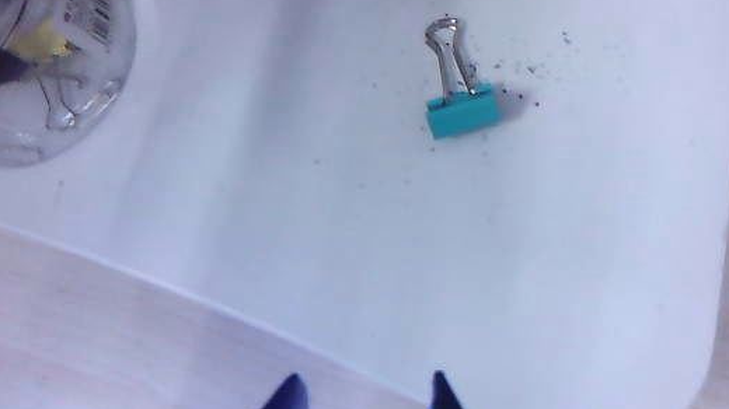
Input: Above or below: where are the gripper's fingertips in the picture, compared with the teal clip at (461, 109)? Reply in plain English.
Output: In the picture, the gripper's fingertips are below the teal clip at (461, 109).
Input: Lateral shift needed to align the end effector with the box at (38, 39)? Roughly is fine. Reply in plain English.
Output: Around 0.15 m to the left.
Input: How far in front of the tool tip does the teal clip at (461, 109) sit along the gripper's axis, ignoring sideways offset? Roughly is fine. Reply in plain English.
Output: Something like 0.14 m.
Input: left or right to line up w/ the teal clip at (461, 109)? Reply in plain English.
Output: The teal clip at (461, 109)? right.
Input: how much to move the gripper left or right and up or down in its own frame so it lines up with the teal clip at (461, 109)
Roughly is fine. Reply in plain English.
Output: Move the gripper 0.02 m to the right and 0.03 m down.
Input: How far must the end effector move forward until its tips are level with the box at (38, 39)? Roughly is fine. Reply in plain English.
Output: 0.17 m or so.
